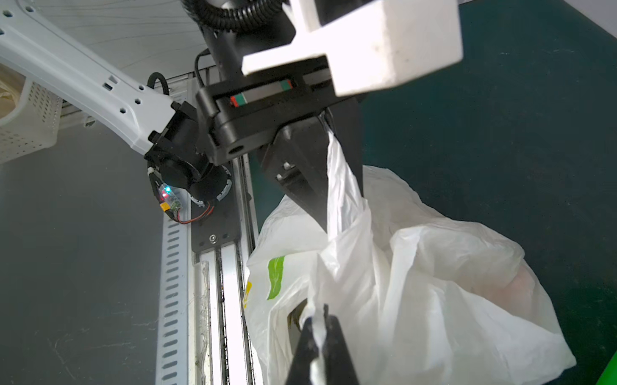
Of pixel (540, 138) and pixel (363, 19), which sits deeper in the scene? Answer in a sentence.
Of the two, pixel (540, 138) and pixel (363, 19), the farther is pixel (540, 138).

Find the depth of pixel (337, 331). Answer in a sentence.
The distance between the lens and pixel (337, 331) is 8.1 cm.

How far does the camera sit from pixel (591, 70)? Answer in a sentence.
Relative to the camera, pixel (591, 70) sits at a depth of 48.5 cm.

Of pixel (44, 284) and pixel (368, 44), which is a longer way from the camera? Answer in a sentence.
Comparing how far pixel (44, 284) and pixel (368, 44) are from the camera, the farther is pixel (44, 284).

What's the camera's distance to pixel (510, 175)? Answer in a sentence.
Measured from the camera, pixel (510, 175) is 41.7 cm away.

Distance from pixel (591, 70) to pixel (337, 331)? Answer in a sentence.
Measured point to point, pixel (337, 331) and pixel (591, 70) are 68.8 cm apart.

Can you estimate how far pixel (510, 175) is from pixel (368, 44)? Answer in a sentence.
The straight-line distance between pixel (368, 44) and pixel (510, 175) is 44.7 cm.

